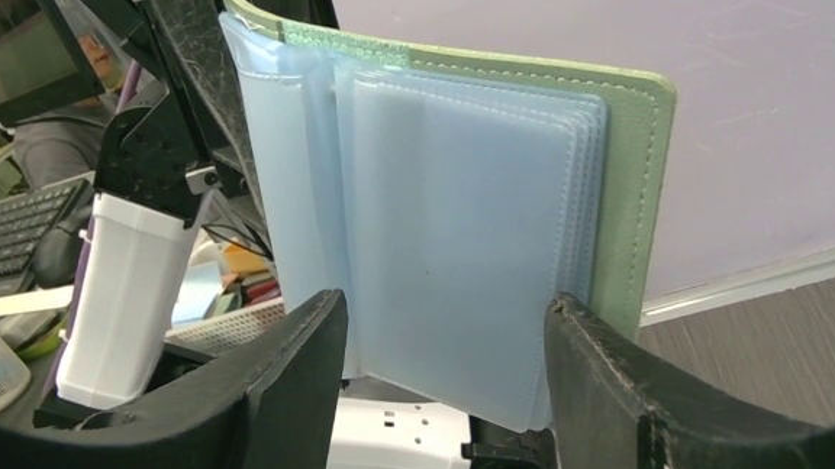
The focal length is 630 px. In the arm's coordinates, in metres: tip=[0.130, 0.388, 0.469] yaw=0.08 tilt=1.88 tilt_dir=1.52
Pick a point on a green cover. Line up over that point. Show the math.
Green cover: at (638, 93)
Spot straight below the gripper: (495, 412)
Error right in the image ≈ 0.055 m
Error up in the image ≈ -0.001 m
Image right, in the arm's axes = (cos(yaw), sin(yaw)) = (cos(0.08), sin(0.08)) = (0.997, 0.080)
Image up, in the arm's axes = (-sin(yaw), cos(yaw)) = (-0.080, 0.997)
Move = error right × image right + error up × image up = 0.055 × (0.997, 0.080) + (-0.001) × (-0.080, 0.997) = (0.055, 0.003) m
New position = tip + move = (0.130, 0.388) + (0.055, 0.003) = (0.185, 0.391) m
Distance to move = √(0.055² + 0.003²) = 0.055 m
Already lined up (within 0.02 m)? 0.055 ≥ 0.02, so no
